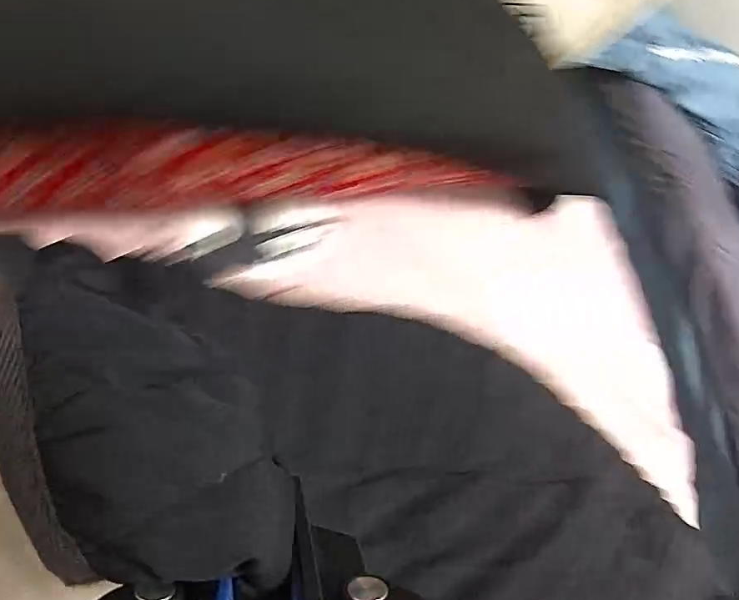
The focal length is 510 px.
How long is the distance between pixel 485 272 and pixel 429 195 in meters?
0.06

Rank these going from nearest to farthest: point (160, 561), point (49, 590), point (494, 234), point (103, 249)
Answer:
point (160, 561), point (49, 590), point (103, 249), point (494, 234)

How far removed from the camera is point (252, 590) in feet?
0.27

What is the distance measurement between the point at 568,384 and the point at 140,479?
1.012 feet

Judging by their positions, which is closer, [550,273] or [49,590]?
[49,590]

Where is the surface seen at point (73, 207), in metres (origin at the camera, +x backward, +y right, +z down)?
(-0.188, -0.123, -0.043)

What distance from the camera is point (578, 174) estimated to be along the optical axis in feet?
1.08

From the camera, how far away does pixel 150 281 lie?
0.19m

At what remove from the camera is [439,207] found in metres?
0.32

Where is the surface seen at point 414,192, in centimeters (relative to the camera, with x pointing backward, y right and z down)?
(-30.7, 2.9, -6.5)

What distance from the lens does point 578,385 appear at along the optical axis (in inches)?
13.37

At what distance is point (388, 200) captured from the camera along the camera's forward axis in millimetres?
294

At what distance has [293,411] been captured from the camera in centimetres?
20.0

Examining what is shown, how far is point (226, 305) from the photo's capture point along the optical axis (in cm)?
20.6

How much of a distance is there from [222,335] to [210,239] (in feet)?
0.17

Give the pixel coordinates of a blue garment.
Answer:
(716, 130)

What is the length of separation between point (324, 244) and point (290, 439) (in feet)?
0.33

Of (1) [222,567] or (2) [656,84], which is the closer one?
(1) [222,567]
